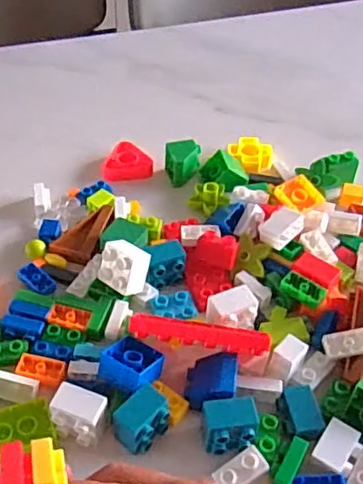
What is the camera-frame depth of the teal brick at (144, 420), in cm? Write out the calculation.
Edge pixels: (165, 396), (119, 443)
True size across the view ≈ 4.2 cm
Size in pixels = √((165 - 119)² + (443 - 396)²) = 66 px
Focal length ≈ 590 px
Distance = focal length × true size / size in pixels = 590 × 4.2 / 66 = 37.5 cm
